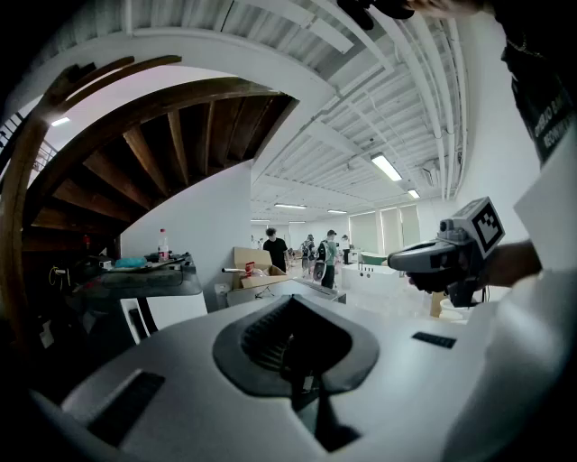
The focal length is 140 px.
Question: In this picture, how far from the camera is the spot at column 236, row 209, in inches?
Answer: 75.6 in.

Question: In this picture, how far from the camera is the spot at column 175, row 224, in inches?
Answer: 55.4 in.

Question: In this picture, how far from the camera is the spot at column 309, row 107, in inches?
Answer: 38.7 in.

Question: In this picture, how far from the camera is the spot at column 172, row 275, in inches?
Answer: 20.0 in.

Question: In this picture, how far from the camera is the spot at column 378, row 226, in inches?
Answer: 210.5 in.

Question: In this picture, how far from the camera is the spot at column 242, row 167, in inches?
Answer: 77.3 in.

